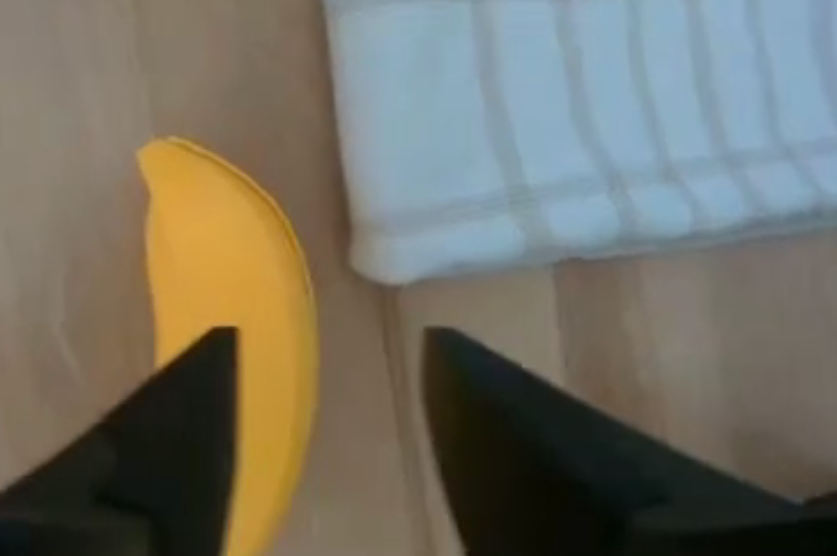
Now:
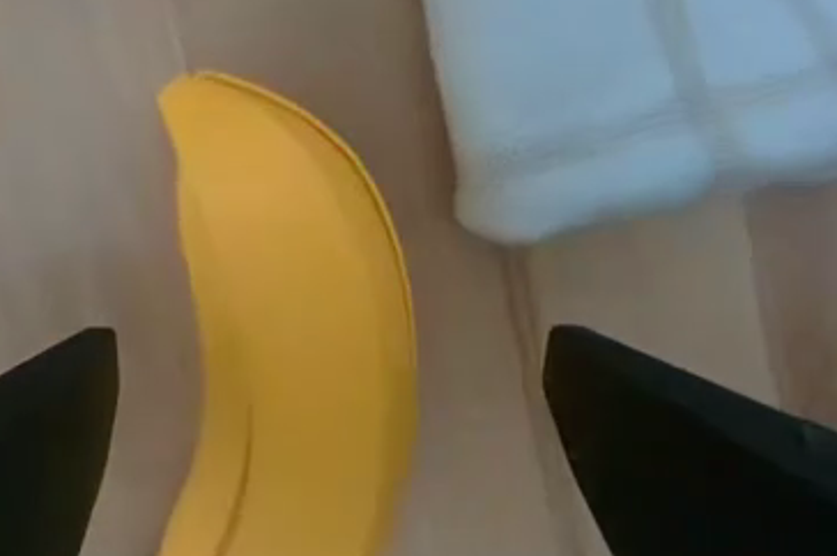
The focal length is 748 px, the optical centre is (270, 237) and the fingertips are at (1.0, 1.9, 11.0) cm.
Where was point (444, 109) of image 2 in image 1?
[346, 183]
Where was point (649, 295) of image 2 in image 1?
[484, 326]
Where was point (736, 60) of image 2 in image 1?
[545, 167]
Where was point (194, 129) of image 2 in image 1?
[166, 183]
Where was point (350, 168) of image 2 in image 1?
[280, 224]
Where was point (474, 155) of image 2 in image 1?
[366, 220]
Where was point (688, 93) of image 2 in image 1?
[512, 187]
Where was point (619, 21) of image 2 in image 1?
[468, 133]
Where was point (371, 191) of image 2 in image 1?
[292, 241]
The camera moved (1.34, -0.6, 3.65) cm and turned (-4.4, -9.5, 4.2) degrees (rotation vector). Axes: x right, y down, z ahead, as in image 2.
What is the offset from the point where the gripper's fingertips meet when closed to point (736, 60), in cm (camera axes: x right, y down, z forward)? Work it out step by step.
In image 1: (545, 167)
Lens distortion: small
With the camera's turn undone = (545, 167) rotated by (4.4, 9.5, -4.2) degrees = (692, 74)
Shift in x = 692 - 736 = -44 px
Pixels from centre = 692 - 270 = 422 px
Depth = (focal length * move right - pixels from centre * move ahead) / shift = (748 * 1.34 - 422 * 3.65) / (-44) = (1002.32 - 1540.3) / (-44) = -537.98 / (-44) = 12.2 cm
Right of the camera = (x - centre x) * depth / focal length = (736 - 270) * 12.2 / 748 = 7.6 cm
Down from the camera = (y - centre y) * depth / focal length = (60 - 237) * 12.2 / 748 = -2.9 cm
Offset = (right, down, depth) - fingertips = (7.6, -2.9, 12.2) - (1.0, 1.9, 11.0) = (6.6, -4.8, 1.2) cm
If I closed now, would that point be between the fingertips? no
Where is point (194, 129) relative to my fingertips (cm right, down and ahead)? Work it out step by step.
In image 1: (166, 183)
Lens distortion: small
With the camera's turn undone = (166, 183) rotated by (4.4, 9.5, -4.2) degrees = (285, 129)
Shift in x = 285 - 194 = 91 px
Pixels from centre = 285 - 270 = 15 px
Depth = (focal length * move right - pixels from centre * move ahead) / shift = (748 * 1.34 - 15 * 3.65) / 91 = (1002.32 - 54.75) / 91 = 947.57 / 91 = 10.4 cm
Right of the camera = (x - centre x) * depth / focal length = (194 - 270) * 10.4 / 748 = -1.1 cm
Down from the camera = (y - centre y) * depth / focal length = (129 - 237) * 10.4 / 748 = -1.5 cm
Offset = (right, down, depth) - fingertips = (-1.1, -1.5, 10.4) - (1.0, 1.9, 11.0) = (-2.1, -3.4, -0.6) cm
If I closed now, would that point be between the fingertips? no
